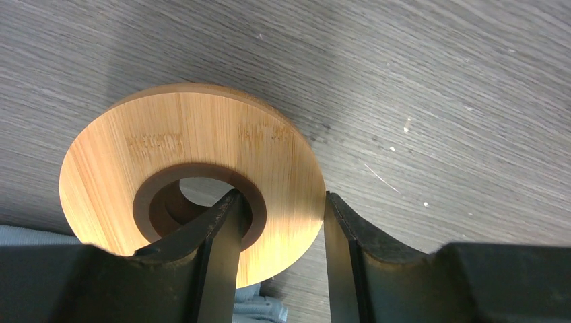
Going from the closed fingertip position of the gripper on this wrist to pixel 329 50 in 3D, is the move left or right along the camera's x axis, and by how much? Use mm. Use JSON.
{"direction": "right", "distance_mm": 26}

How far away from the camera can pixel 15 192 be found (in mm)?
206

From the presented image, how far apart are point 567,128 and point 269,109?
18.8cm

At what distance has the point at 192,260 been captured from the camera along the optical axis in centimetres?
6.8

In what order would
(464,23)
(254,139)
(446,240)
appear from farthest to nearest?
1. (446,240)
2. (464,23)
3. (254,139)

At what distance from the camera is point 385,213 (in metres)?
0.213

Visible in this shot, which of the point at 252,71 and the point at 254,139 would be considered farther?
the point at 252,71

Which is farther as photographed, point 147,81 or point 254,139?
point 147,81

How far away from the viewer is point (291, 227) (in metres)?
0.146

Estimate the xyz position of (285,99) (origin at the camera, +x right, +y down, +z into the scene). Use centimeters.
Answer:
(0.0, -3.7, 16.8)

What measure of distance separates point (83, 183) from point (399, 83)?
0.164 metres

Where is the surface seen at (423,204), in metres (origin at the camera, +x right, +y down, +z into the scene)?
(0.099, 0.030, 0.208)

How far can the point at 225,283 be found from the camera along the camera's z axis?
0.105 m

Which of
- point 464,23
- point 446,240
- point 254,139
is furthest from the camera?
point 446,240

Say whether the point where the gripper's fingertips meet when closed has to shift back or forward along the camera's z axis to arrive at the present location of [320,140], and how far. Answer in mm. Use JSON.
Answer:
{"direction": "forward", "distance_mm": 32}

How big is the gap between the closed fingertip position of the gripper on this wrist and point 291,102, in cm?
5.7

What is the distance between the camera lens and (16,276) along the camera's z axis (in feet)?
0.104

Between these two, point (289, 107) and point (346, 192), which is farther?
point (346, 192)

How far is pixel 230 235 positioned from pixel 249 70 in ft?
0.303

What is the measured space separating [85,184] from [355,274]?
11.6 cm

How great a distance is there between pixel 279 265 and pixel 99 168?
10.0 cm

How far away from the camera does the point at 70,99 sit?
16.9 centimetres

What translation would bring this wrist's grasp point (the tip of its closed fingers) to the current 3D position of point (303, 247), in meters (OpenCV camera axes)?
(0.012, 0.027, 0.005)

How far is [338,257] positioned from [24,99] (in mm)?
198

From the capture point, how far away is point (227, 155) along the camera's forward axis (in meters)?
0.121

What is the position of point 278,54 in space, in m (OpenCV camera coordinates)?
(-0.004, -0.058, 0.155)

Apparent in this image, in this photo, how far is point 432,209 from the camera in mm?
211
